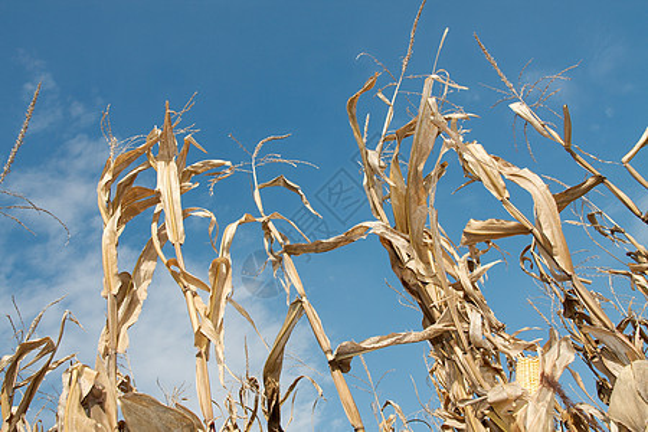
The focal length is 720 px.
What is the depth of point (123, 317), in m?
1.642
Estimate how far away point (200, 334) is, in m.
1.545
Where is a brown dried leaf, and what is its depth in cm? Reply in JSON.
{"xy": [490, 231], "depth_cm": 153.9}
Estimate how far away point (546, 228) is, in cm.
143.4
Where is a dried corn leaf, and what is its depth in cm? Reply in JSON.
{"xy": [416, 172], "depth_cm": 149.8}
